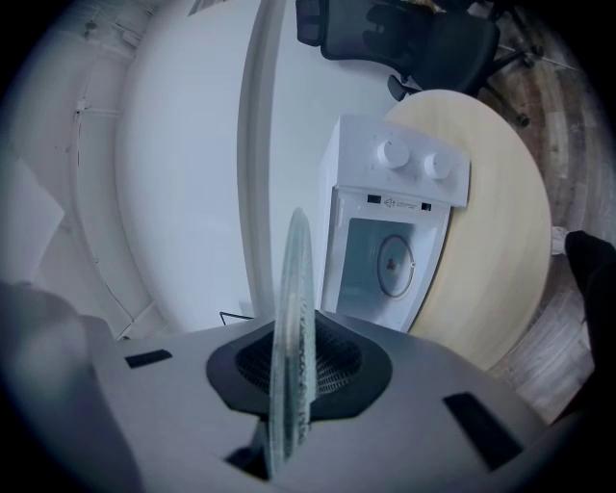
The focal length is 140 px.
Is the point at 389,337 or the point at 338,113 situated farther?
the point at 338,113

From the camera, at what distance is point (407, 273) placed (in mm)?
309

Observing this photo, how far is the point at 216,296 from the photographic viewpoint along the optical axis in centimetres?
118.3

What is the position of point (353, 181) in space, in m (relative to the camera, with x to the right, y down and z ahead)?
(0.058, -0.079, 0.169)

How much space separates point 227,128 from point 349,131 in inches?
35.33

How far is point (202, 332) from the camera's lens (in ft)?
0.210

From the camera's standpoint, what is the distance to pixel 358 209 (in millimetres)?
212

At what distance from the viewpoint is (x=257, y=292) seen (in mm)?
1291

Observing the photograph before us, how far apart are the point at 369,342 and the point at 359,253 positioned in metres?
0.482

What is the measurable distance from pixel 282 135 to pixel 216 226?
744mm

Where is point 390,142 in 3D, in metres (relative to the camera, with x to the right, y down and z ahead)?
(0.098, -0.120, 0.138)

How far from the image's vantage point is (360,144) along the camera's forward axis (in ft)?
0.505

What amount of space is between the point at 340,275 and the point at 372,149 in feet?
0.653

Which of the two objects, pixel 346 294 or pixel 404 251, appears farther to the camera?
pixel 346 294

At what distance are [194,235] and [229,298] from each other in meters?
0.620

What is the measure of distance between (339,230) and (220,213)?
90.9 cm

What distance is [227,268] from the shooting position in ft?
3.414

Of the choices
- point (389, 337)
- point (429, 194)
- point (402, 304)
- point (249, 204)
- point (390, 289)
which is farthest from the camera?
point (249, 204)

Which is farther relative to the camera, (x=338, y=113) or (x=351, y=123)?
(x=338, y=113)

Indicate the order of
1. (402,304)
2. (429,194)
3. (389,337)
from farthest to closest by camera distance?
1. (402,304)
2. (429,194)
3. (389,337)

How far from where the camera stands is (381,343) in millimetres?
62

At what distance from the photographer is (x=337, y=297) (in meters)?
0.263

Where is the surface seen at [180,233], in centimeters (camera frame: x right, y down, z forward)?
(-100.4, -8.6, 93.5)
